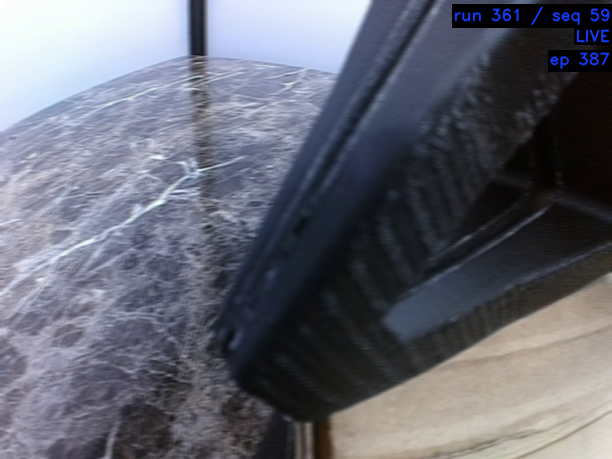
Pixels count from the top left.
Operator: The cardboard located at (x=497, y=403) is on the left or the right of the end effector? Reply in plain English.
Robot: The cardboard located at (x=497, y=403) lies to the gripper's right.
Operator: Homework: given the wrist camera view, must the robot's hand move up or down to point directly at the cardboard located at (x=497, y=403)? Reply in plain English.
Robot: In the camera picture, the jaws need to travel toward the cardboard located at (x=497, y=403) by going down.
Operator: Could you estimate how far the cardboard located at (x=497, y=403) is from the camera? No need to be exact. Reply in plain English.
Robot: The estimated depth of the cardboard located at (x=497, y=403) from the camera is 12cm.
